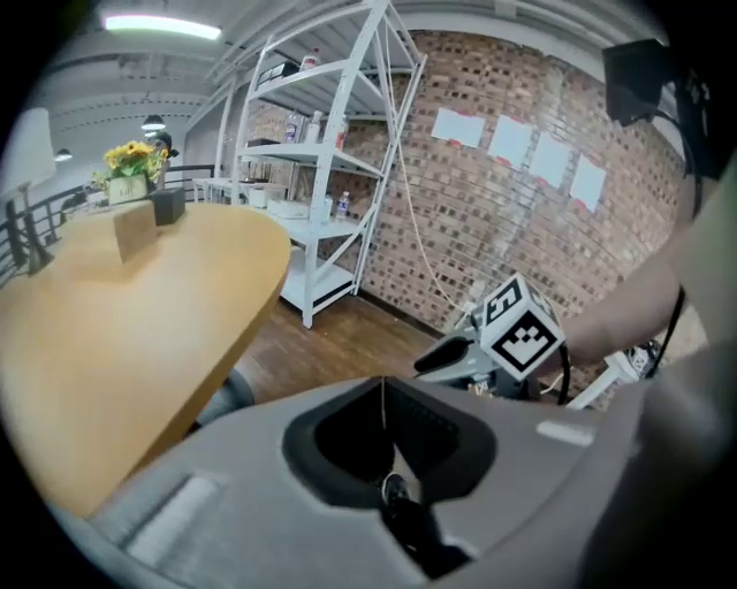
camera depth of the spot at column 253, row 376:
68.7 cm
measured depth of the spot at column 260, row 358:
77.8 cm
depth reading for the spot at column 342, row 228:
104.0 cm
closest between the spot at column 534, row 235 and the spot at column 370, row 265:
The spot at column 534, row 235
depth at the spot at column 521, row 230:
81.5 cm
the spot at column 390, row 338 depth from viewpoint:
118.3 cm
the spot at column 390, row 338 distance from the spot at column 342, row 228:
80.3 cm
